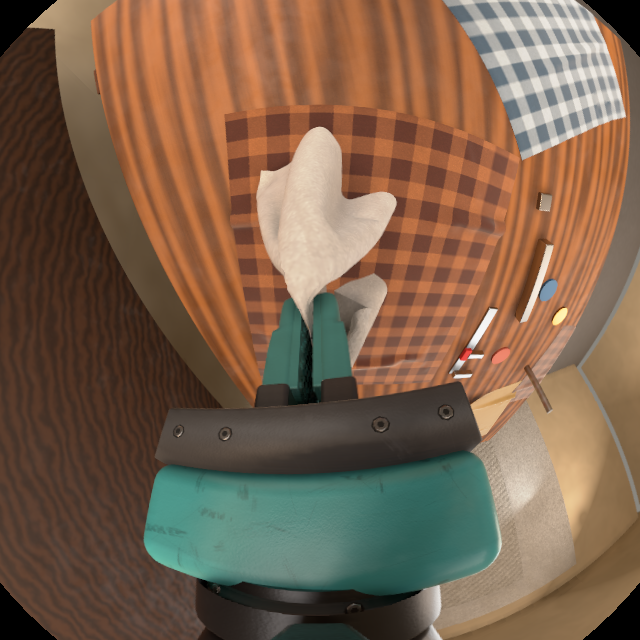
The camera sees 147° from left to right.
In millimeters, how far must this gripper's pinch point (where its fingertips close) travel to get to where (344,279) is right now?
244

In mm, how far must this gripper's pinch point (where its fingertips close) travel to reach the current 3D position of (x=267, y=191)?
171

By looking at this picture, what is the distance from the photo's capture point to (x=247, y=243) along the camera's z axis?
1.054 feet

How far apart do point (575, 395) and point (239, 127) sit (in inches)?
144.49

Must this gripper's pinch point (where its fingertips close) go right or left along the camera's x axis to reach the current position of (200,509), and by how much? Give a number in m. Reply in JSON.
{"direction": "left", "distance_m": 0.028}

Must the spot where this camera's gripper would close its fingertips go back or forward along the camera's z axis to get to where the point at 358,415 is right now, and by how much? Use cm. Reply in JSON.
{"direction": "back", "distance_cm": 7.0}

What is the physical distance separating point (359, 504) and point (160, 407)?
1.877 ft

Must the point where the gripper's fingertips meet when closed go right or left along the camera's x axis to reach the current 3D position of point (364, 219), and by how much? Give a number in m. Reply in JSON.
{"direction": "right", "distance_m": 0.032}

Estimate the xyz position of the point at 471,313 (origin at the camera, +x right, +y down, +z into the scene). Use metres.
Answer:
(0.286, -0.012, 0.412)

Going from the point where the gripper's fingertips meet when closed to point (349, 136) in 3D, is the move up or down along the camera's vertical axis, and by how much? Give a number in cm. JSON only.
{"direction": "up", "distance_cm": 21.3}

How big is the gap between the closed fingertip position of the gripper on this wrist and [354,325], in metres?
0.033

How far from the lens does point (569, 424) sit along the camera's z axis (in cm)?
156.2

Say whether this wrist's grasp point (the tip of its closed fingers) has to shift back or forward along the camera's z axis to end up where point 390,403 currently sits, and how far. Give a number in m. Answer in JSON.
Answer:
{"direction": "back", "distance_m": 0.069}

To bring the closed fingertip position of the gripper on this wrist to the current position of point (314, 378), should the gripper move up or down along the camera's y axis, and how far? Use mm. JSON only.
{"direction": "down", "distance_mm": 18}

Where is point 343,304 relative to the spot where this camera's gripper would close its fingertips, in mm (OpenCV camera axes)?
(20, -13, 52)

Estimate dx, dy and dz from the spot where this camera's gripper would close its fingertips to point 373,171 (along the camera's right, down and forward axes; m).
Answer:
(0.067, -0.181, 0.129)

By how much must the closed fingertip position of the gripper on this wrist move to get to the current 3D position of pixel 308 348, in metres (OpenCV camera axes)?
(-0.003, 0.011, -0.023)

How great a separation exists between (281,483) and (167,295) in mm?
897

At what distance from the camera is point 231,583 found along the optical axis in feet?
0.103

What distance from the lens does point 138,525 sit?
26.8 centimetres
